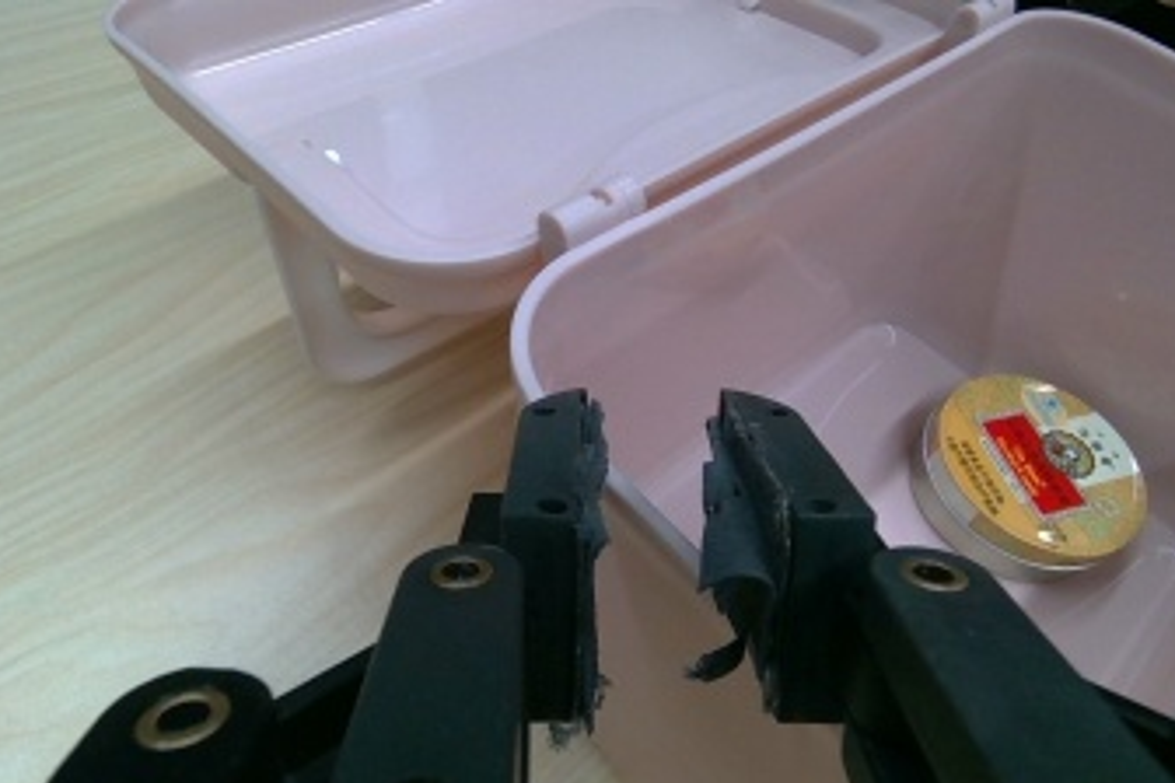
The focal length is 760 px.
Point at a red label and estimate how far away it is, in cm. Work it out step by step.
Pixel: (1036, 473)
Edges: (1001, 416), (1064, 509)
Apparent size = √((1064 − 1001)² + (509 − 416)²) = 112 px
Actual size ≈ 3.5 cm
Depth = focal length × actual size ÷ apparent size = 760 × 3.5 ÷ 112 = 23.8 cm
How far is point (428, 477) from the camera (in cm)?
24.9
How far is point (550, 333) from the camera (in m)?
0.129
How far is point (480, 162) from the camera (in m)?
0.201
